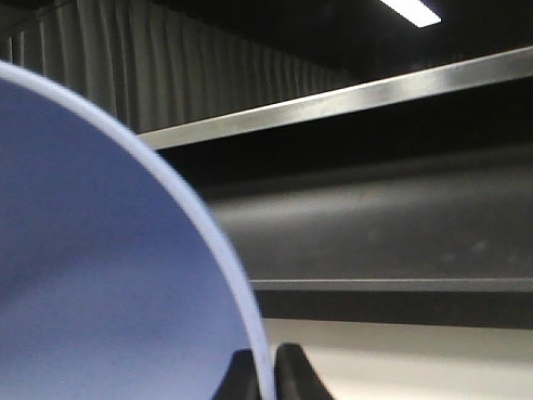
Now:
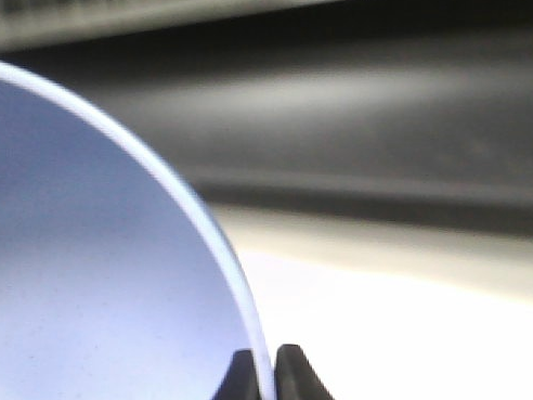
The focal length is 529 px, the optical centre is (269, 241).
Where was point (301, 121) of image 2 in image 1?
[313, 231]
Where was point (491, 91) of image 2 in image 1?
[486, 197]
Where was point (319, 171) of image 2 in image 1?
[330, 274]
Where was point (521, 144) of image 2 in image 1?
[520, 241]
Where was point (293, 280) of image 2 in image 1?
hidden
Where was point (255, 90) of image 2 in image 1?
[269, 207]
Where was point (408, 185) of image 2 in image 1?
[417, 281]
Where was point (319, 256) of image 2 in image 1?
[332, 369]
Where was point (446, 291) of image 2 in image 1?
out of view
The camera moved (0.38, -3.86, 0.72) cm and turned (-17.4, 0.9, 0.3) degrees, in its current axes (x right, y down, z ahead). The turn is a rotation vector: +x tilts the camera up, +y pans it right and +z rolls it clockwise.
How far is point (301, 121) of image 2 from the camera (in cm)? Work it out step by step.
Same point in image 1: (313, 231)
Lens distortion: small
With the camera's turn undone = (313, 231) rotated by (17.4, -0.9, -0.3) degrees = (306, 64)
Parallax in y = 64 - 121 = -57 px
Pixels from centre = 64 - 241 = -177 px
Depth = (focal length * move down - pixels from centre * move ahead) / parallax = (529 * (-3.86) - (-177) * 0.72) / (-57) = (-2041.94 - (-127.44)) / (-57) = -1914.5 / (-57) = 33.6 cm
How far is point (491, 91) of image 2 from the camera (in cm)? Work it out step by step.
Same point in image 1: (486, 197)
Lens distortion: small
With the camera's turn undone = (486, 197) rotated by (17.4, -0.9, -0.3) degrees = (492, 25)
Parallax in y = 25 - 91 = -66 px
Pixels from centre = 25 - 241 = -216 px
Depth = (focal length * move down - pixels from centre * move ahead) / parallax = (529 * (-3.86) - (-216) * 0.72) / (-66) = (-2041.94 - (-155.52)) / (-66) = -1886.42 / (-66) = 28.6 cm
